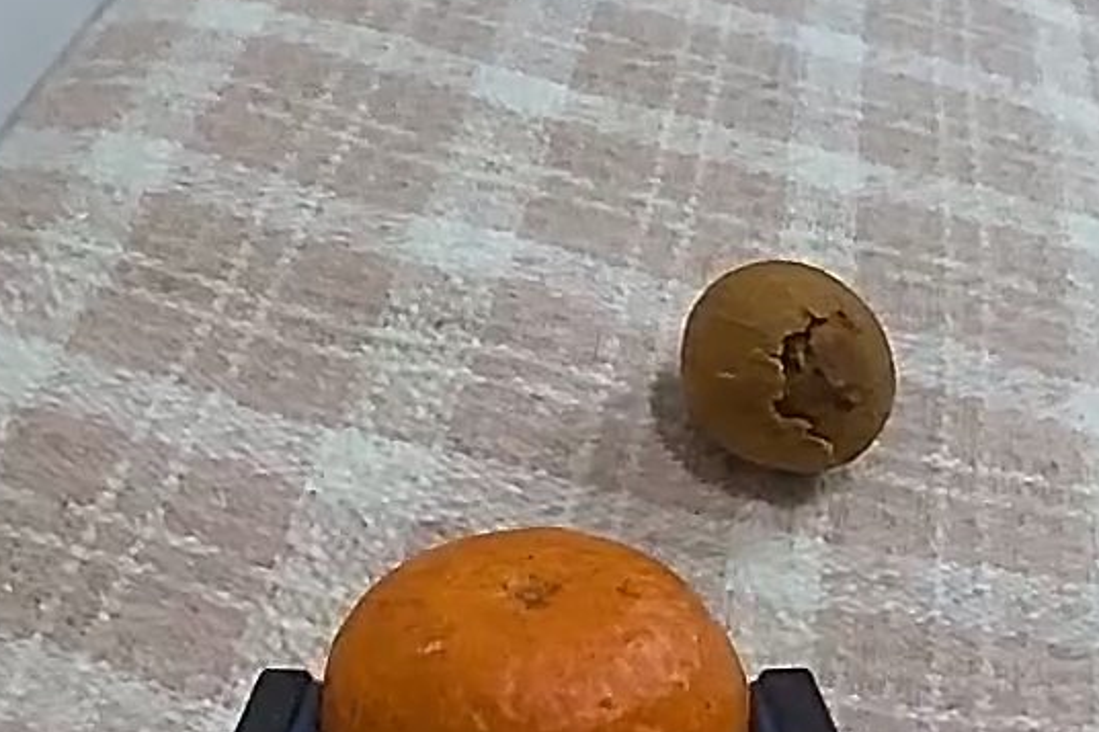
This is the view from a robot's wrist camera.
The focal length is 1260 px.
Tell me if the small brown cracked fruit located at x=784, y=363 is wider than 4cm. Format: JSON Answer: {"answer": false}
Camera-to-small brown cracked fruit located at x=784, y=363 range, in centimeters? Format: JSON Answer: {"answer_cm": 14.7}
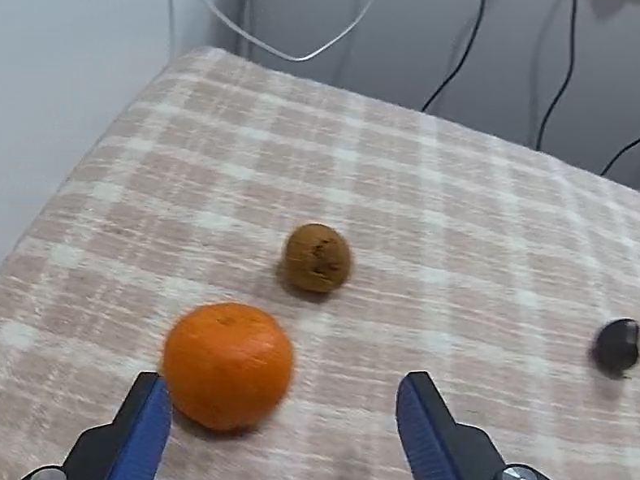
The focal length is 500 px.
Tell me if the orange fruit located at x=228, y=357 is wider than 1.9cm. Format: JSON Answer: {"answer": true}
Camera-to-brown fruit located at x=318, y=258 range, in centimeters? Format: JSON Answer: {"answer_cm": 18.3}
